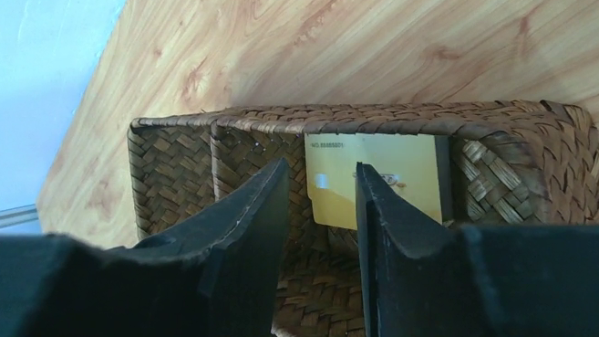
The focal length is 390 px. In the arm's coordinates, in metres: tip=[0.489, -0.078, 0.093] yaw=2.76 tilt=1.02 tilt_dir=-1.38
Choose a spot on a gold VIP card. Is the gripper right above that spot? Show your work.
Gold VIP card: pixel (408, 159)
Spot straight below the gripper: (396, 151)
Gap right in the image ≈ 0.006 m
Gap up in the image ≈ -0.003 m
Image right, in the arm's axes = (cos(yaw), sin(yaw)) = (cos(2.76), sin(2.76)) = (-0.928, 0.372)
Image up, in the arm's axes = (-sin(yaw), cos(yaw)) = (-0.372, -0.928)
Move = gap right × image right + gap up × image up = 0.006 × (-0.928, 0.372) + (-0.003) × (-0.372, -0.928) = (-0.004, 0.005) m
Goal = tip + move = (0.489, -0.078) + (-0.004, 0.005) = (0.485, -0.073) m
Distance to move = √((-0.004)² + 0.005²) = 0.006 m
Lined up (within 0.02 m)? 0.006 < 0.02, so yes
